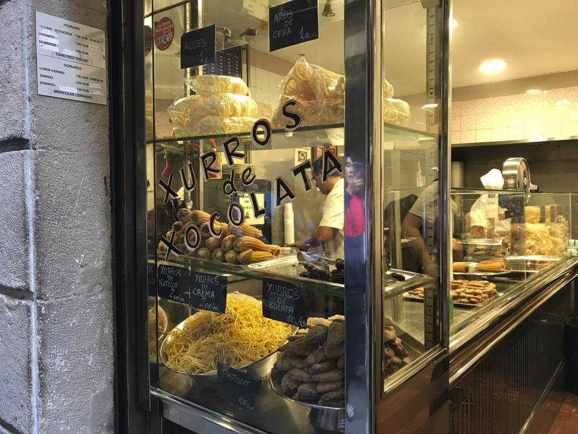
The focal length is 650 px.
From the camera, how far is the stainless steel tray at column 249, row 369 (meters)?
1.91
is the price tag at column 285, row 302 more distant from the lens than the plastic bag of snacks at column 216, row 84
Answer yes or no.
No.
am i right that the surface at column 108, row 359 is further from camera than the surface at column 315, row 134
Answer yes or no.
Yes.
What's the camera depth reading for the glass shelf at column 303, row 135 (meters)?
1.73
